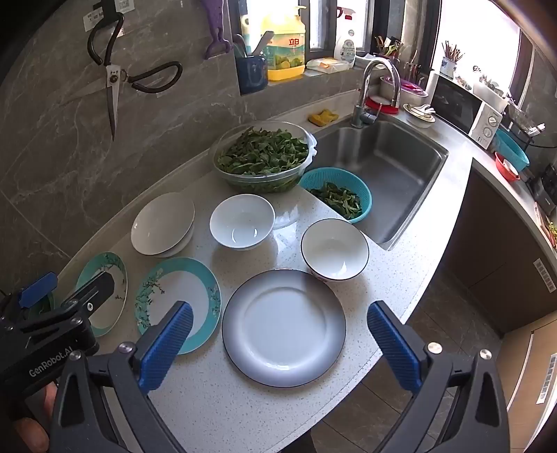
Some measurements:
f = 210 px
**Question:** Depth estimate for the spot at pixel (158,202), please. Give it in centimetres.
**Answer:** Looks like 44.5 cm.

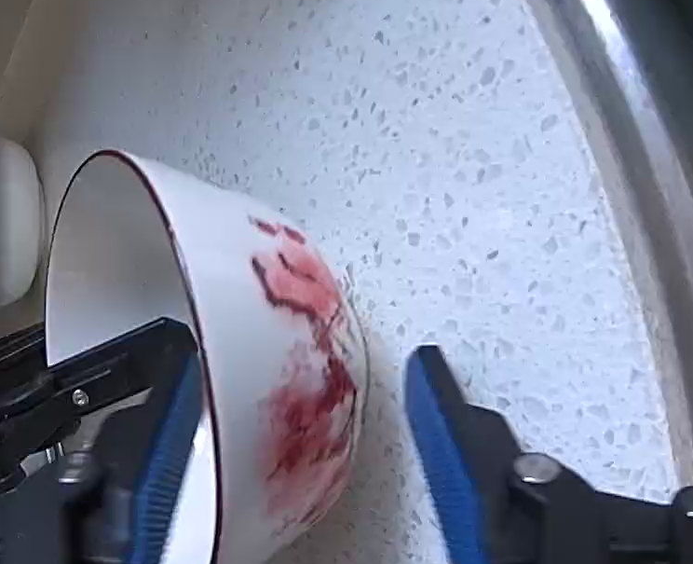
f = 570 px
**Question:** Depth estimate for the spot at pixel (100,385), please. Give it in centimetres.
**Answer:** Looks like 15.8 cm.

